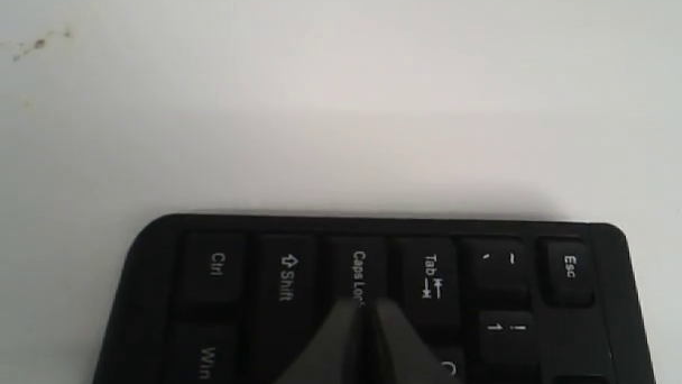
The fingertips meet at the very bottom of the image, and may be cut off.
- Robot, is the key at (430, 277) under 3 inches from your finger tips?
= Yes.
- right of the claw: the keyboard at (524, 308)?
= Yes.
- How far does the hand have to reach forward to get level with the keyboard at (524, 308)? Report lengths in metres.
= 0.028
